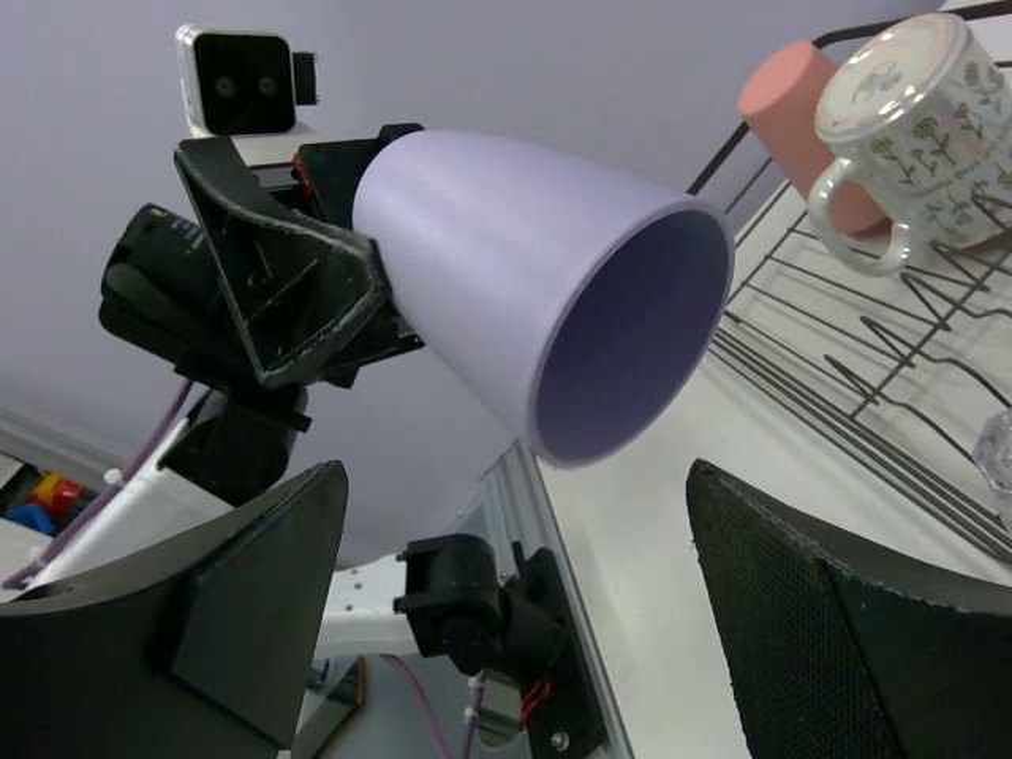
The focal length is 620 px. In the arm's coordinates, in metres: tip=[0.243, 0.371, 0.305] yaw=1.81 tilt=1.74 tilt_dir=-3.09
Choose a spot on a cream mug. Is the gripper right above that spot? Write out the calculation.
Cream mug: pixel (914, 111)
Where the gripper would land: below the picture
Error right in the picture ≈ 0.162 m
Error up in the picture ≈ 0.247 m
Picture right, in the arm's axes = (cos(yaw), sin(yaw)) = (cos(1.81), sin(1.81)) = (-0.237, 0.972)
Picture up, in the arm's axes = (-sin(yaw), cos(yaw)) = (-0.972, -0.237)
Move = error right × picture right + error up × picture up = 0.162 × (-0.237, 0.972) + 0.247 × (-0.972, -0.237) = (-0.278, 0.099) m
Target = tip + move = (0.243, 0.371) + (-0.278, 0.099) = (-0.035, 0.470) m
Length of the move = √((-0.278)² + 0.099²) = 0.295 m
Lined up (within 0.02 m)? 0.295 ≥ 0.02, so no
